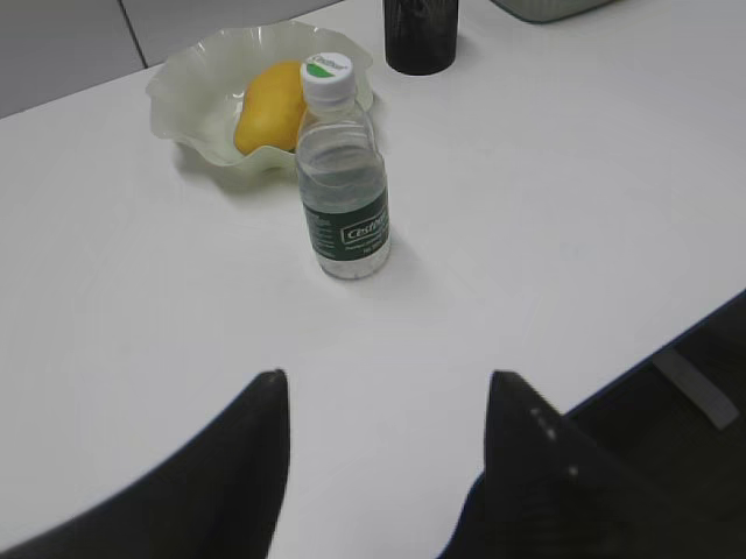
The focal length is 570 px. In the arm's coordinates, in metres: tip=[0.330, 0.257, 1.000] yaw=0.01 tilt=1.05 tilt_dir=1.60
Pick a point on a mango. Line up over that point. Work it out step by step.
Mango: at (273, 110)
Going straight down, the gripper lands: below the picture
Gap right in the picture ≈ -0.099 m
Gap up in the picture ≈ 0.368 m
Picture right, in the arm's axes = (cos(yaw), sin(yaw)) = (cos(0.01), sin(0.01)) = (1.000, 0.010)
Picture up, in the arm's axes = (-sin(yaw), cos(yaw)) = (-0.010, 1.000)
Move = gap right × picture right + gap up × picture up = -0.099 × (1.000, 0.010) + 0.368 × (-0.010, 1.000) = (-0.103, 0.367) m
Goal = tip + move = (0.330, 0.257) + (-0.103, 0.367) = (0.227, 0.624) m
Distance to move = √((-0.103)² + 0.367²) = 0.381 m
Lined up already (within 0.02 m)? 0.381 ≥ 0.02, so no
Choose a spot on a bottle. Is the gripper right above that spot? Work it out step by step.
Bottle: at (340, 162)
Going straight down, the gripper lands: below the picture
Gap right in the picture ≈ -0.028 m
Gap up in the picture ≈ 0.218 m
Picture right, in the arm's axes = (cos(yaw), sin(yaw)) = (cos(0.01), sin(0.01)) = (1.000, 0.010)
Picture up, in the arm's axes = (-sin(yaw), cos(yaw)) = (-0.010, 1.000)
Move = gap right × picture right + gap up × picture up = -0.028 × (1.000, 0.010) + 0.218 × (-0.010, 1.000) = (-0.030, 0.218) m
Goal = tip + move = (0.330, 0.257) + (-0.030, 0.218) = (0.300, 0.475) m
Distance to move = √((-0.030)² + 0.218²) = 0.220 m
Lined up (within 0.02 m)? 0.220 ≥ 0.02, so no
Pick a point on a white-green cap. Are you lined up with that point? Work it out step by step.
White-green cap: at (328, 75)
Going straight down, the gripper lands: below the picture
Gap right in the picture ≈ -0.032 m
Gap up in the picture ≈ 0.228 m
Picture right, in the arm's axes = (cos(yaw), sin(yaw)) = (cos(0.01), sin(0.01)) = (1.000, 0.010)
Picture up, in the arm's axes = (-sin(yaw), cos(yaw)) = (-0.010, 1.000)
Move = gap right × picture right + gap up × picture up = -0.032 × (1.000, 0.010) + 0.228 × (-0.010, 1.000) = (-0.034, 0.228) m
Goal = tip + move = (0.330, 0.257) + (-0.034, 0.228) = (0.296, 0.485) m
Distance to move = √((-0.034)² + 0.228²) = 0.231 m
Lined up (within 0.02 m)? 0.231 ≥ 0.02, so no
